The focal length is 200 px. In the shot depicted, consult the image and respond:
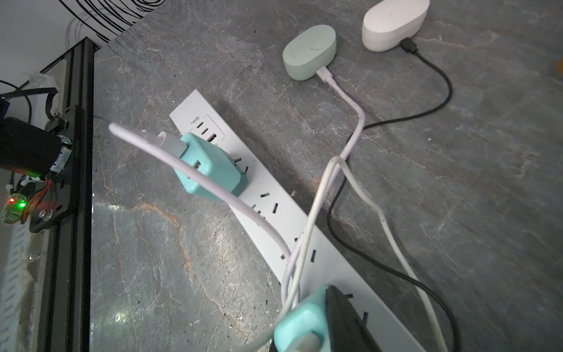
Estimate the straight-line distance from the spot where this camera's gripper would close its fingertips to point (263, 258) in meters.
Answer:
0.08

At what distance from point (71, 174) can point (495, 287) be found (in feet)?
1.48

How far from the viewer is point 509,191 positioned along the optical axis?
0.522 feet

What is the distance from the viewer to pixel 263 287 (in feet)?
0.54

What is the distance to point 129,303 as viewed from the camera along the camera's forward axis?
0.19 metres

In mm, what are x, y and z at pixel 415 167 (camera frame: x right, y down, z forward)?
(122, -6, 178)

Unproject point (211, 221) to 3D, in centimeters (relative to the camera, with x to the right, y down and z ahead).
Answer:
(-6.9, 4.4, 19.7)

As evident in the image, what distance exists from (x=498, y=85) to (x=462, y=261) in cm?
16.3

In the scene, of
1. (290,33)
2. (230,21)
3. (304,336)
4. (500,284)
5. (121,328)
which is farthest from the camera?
(230,21)

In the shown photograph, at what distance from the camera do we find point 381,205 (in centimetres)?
16.9

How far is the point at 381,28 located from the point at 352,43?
0.03 meters

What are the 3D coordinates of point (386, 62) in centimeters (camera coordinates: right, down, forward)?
(11.7, -11.6, 21.8)

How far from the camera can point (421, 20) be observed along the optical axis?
202 mm

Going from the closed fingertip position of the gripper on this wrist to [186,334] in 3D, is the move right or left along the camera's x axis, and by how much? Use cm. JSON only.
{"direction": "left", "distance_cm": 8.0}

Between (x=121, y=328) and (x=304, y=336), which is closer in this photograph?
(x=304, y=336)

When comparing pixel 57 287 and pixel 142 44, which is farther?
pixel 142 44

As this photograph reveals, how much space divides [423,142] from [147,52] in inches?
17.69

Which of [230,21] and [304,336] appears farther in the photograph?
[230,21]

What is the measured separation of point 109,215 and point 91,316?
0.325ft

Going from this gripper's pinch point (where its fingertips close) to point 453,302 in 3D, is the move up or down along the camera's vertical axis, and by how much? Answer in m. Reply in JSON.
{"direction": "down", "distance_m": 0.035}

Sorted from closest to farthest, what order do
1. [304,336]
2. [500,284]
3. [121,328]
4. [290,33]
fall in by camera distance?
[304,336]
[500,284]
[121,328]
[290,33]

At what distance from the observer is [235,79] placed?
265 mm

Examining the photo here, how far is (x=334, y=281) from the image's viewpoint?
5.10 inches

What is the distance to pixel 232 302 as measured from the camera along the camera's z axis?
16.6 cm

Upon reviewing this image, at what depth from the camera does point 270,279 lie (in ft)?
0.54

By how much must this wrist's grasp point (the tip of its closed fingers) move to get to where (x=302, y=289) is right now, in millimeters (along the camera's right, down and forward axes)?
(13, 21, 37)

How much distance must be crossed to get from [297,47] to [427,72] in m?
0.14
